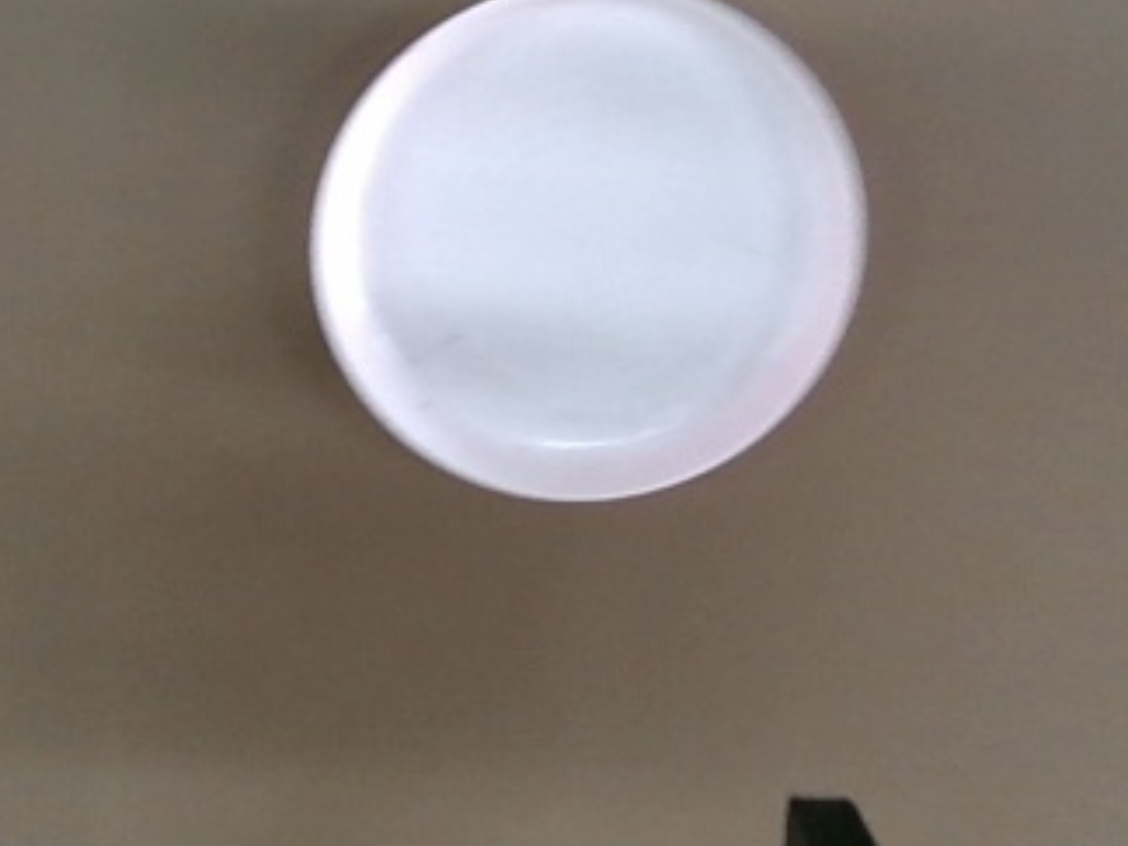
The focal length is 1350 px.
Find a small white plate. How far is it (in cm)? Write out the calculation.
Location: (590, 210)
Edge pixels: (315, 240), (865, 240)
Span in the image = 865 - 315 = 550 px
Physical span ≈ 18.6 cm
Distance from the camera = focal length × physical span / span in the image = 1350 × 18.6 / 550 = 45.7 cm
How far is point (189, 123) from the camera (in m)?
0.46
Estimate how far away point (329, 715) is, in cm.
54.2
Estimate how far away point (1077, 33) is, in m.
0.45
